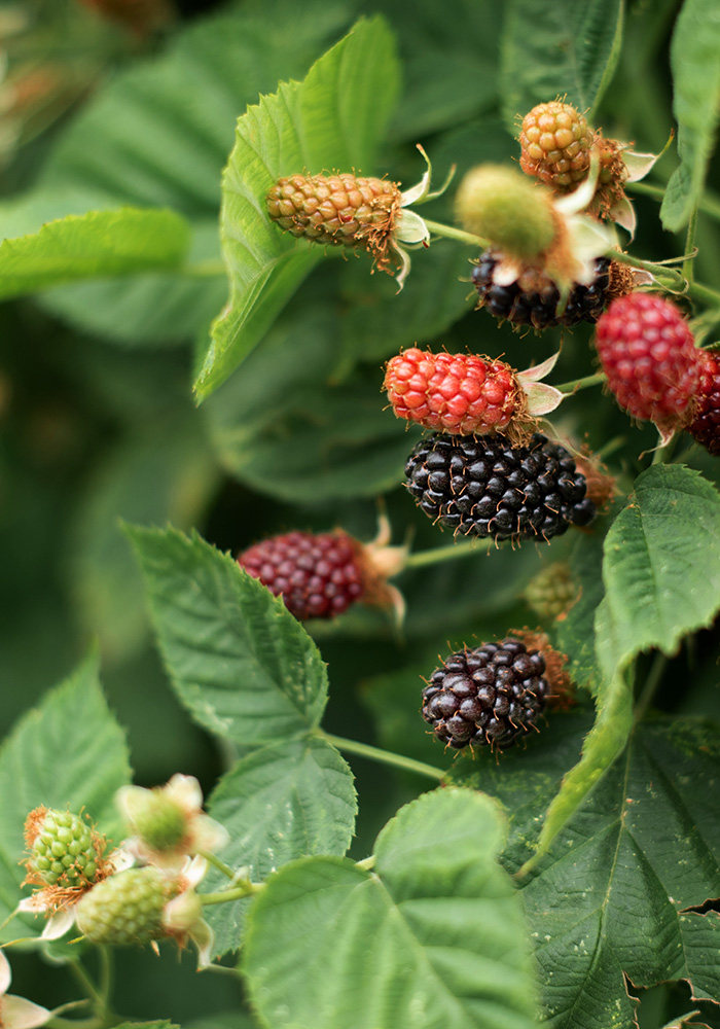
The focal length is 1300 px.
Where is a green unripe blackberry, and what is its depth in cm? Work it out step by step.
Position in the image: (126, 908)
Opposite edges: (80, 930), (173, 885)
Apparent span = √((173 - 80)² + (930 - 885)²) = 103 px
Physical span ≈ 1.4 cm
Distance from the camera = focal length · physical span / apparent span = 1300 · 1.4 / 103 = 17.7 cm
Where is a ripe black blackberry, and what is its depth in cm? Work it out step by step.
Position in the image: (498, 486)
Opposite edges: (405, 471), (592, 502)
Apparent span = √((592 - 405)² + (502 - 471)²) = 190 px
Physical span ≈ 2.8 cm
Distance from the camera = focal length · physical span / apparent span = 1300 · 2.8 / 190 = 19.2 cm
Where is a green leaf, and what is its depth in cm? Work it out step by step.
Position in the image: (291, 147)
Opposite edges: (199, 394), (374, 18)
Apparent span = √((374 - 199)² + (394 - 18)²) = 415 px
Physical span ≈ 6.8 cm
Distance from the camera = focal length · physical span / apparent span = 1300 · 6.8 / 415 = 21.3 cm
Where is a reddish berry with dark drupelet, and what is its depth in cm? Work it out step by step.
Position in the image: (649, 359)
Opposite edges: (627, 295), (675, 429)
Apparent span = √((675 - 627)² + (429 - 295)²) = 142 px
Physical span ≈ 1.9 cm
Distance from the camera = focal length · physical span / apparent span = 1300 · 1.9 / 142 = 17.4 cm
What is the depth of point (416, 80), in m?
0.279
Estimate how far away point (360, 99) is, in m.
0.230
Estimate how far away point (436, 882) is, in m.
0.181
